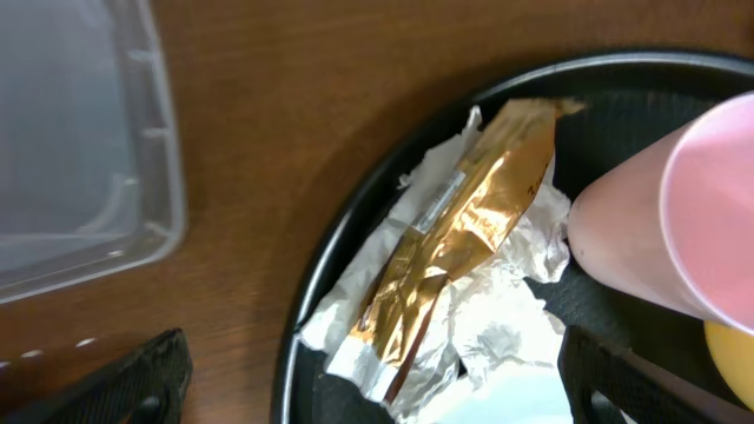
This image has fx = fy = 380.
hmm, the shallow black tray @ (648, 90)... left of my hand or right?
right
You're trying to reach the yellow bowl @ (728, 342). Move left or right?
right
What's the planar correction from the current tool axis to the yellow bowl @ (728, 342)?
16.0 cm to the right, then 5.6 cm down
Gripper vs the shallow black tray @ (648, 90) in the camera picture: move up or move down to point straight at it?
up
